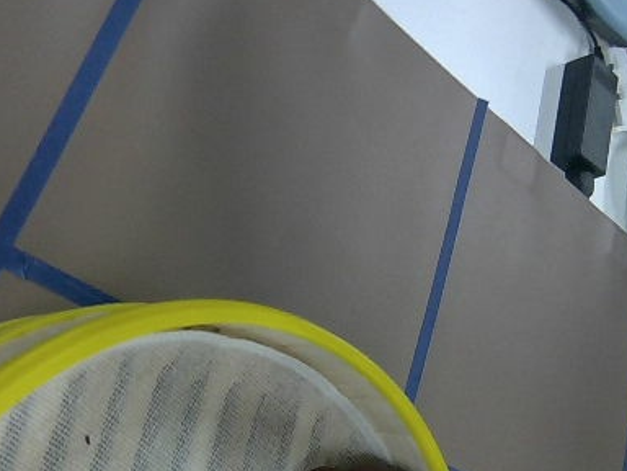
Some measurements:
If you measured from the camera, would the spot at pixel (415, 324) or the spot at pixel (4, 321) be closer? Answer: That would be the spot at pixel (4, 321).
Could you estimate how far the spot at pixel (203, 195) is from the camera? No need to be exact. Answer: That's 37 centimeters.
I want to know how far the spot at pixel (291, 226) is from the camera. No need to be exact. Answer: Approximately 40 centimeters.
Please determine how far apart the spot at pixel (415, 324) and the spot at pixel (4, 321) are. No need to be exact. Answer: Straight line: 24 centimeters.
